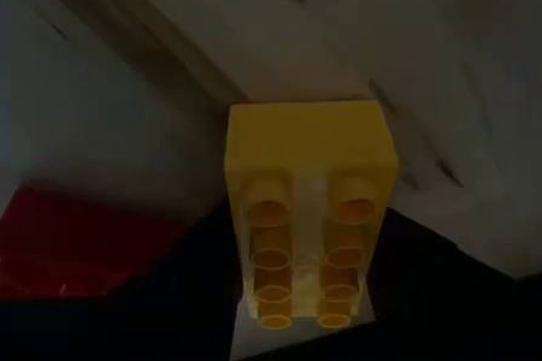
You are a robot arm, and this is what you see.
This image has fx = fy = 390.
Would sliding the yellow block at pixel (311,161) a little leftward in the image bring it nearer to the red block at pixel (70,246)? Yes
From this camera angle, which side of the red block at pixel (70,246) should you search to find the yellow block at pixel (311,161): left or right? Right
